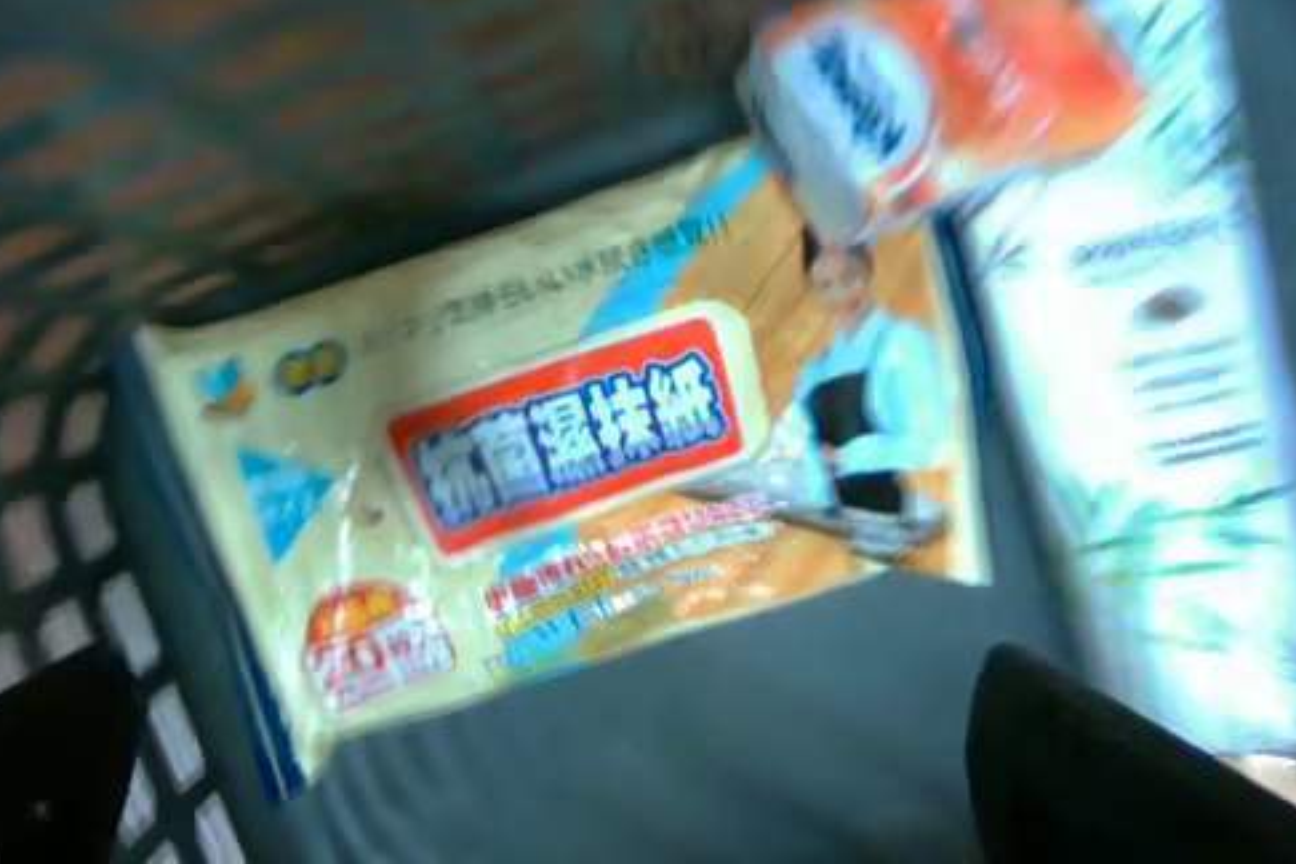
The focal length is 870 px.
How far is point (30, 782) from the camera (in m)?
0.078
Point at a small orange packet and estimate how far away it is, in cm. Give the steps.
Pixel: (937, 78)
Edge pixels: (764, 144), (1095, 24)
Size in pixels = √((1095 - 764)² + (144 - 24)²) = 352 px
Physical size ≈ 7.9 cm
Depth = focal length · physical size / size in pixels = 870 · 7.9 / 352 = 19.5 cm
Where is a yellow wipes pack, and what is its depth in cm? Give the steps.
Pixel: (598, 433)
Edge pixels: (213, 548), (953, 333)
Size in pixels = √((953 - 213)² + (548 - 333)²) = 771 px
Physical size ≈ 20.0 cm
Depth = focal length · physical size / size in pixels = 870 · 20.0 / 771 = 22.6 cm
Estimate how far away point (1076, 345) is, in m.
0.224
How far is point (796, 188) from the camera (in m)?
0.206
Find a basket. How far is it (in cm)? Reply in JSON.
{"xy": [70, 118], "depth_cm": 13.6}
